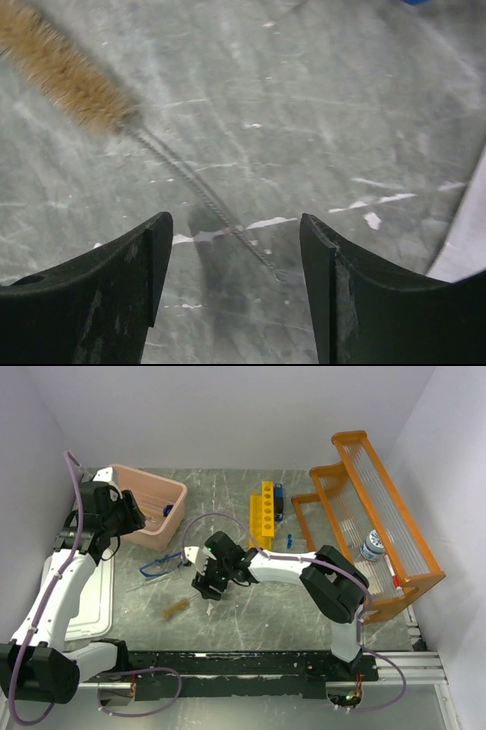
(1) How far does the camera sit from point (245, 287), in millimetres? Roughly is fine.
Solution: Its depth is about 171 mm.
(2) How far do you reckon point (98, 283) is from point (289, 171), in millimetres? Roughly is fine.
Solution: About 104 mm.
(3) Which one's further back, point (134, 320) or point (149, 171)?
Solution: I'd go with point (149, 171).
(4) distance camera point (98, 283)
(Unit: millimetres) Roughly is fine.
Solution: 79 mm from the camera.
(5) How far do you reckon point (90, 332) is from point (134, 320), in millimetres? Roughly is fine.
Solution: Roughly 31 mm in a straight line.
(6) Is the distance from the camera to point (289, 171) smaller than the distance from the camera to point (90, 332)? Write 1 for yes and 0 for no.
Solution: 0
